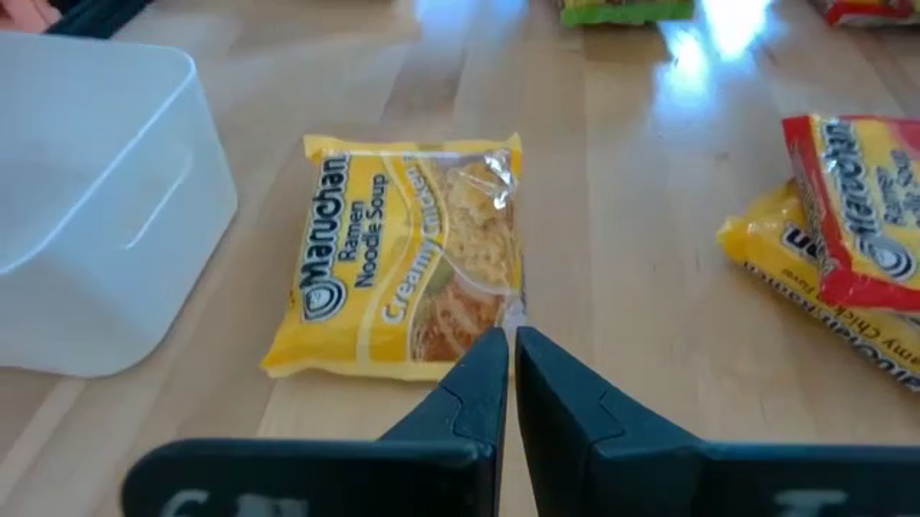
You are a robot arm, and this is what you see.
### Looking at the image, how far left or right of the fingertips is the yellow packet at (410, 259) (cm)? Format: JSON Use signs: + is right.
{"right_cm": -3.5}

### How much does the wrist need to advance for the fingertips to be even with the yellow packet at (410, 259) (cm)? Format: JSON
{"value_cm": 10.3}

